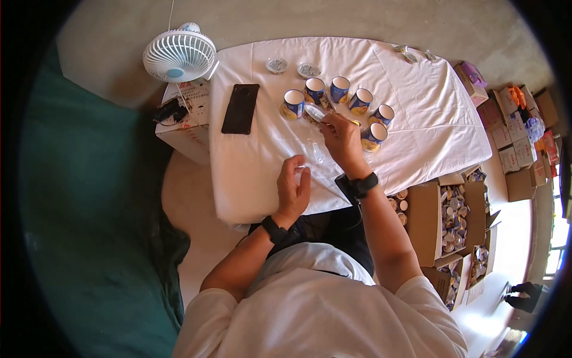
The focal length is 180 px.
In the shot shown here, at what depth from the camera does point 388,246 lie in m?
0.275

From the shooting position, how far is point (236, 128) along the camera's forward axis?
43.2 centimetres

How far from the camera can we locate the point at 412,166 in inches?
17.25

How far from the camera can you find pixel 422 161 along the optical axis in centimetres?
44.3

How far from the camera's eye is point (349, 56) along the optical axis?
0.522 meters

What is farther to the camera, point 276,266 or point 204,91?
point 204,91

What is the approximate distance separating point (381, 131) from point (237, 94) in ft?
1.284

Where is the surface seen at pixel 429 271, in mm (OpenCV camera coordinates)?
(797, 546, 766)

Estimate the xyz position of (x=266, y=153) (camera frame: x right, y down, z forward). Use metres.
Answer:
(-0.069, -0.062, 0.427)

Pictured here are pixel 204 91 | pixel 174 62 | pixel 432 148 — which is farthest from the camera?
pixel 204 91

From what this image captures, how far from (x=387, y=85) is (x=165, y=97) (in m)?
0.819

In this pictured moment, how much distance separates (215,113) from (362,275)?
56.7cm

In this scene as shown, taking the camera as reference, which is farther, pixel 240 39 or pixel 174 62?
pixel 240 39

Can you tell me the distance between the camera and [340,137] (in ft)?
1.010

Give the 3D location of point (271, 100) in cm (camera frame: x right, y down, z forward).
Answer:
(-6.3, -20.9, 45.4)

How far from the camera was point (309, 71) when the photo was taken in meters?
0.475

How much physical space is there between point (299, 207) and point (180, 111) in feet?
1.667

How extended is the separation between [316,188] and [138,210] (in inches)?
39.30

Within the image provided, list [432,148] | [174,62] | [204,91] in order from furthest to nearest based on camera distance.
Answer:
[204,91]
[432,148]
[174,62]

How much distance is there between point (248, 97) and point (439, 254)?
1139mm

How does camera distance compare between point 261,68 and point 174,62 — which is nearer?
point 174,62

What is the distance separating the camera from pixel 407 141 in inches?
18.30

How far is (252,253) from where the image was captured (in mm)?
315
